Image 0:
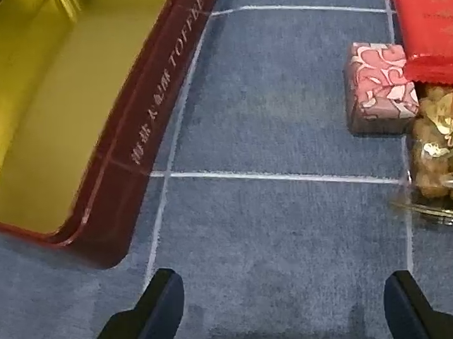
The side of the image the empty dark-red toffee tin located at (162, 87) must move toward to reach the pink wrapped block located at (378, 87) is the right.
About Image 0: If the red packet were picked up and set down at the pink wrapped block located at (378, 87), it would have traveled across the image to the left.
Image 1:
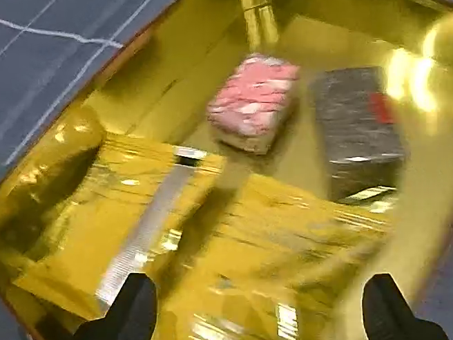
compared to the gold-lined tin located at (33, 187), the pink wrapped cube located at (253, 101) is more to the right in this shot.
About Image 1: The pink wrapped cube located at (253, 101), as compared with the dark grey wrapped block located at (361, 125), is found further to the left in the image.
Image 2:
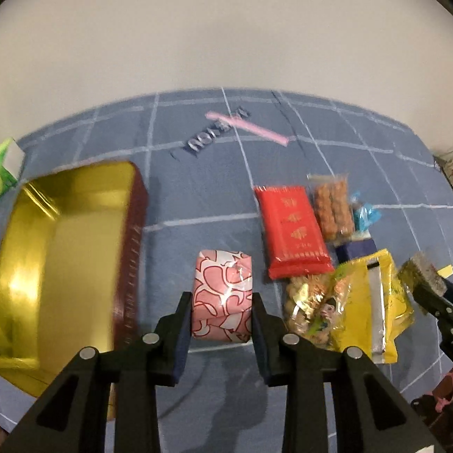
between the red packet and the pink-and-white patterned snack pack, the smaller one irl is the pink-and-white patterned snack pack.
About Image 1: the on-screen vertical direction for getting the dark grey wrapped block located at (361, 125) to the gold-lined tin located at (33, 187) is down
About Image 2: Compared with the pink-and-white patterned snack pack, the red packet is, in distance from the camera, farther.
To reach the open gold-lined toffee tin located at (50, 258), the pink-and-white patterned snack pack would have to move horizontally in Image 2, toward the left.
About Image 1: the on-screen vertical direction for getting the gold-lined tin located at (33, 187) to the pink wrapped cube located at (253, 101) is up
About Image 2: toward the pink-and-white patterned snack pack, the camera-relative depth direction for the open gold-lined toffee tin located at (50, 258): closer
